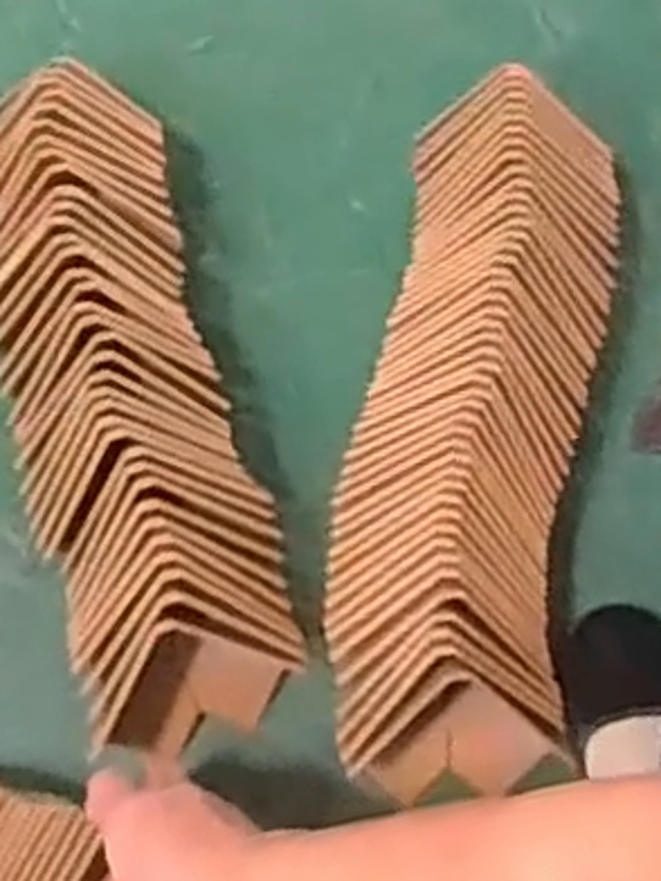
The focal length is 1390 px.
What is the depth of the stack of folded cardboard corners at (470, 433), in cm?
78.2
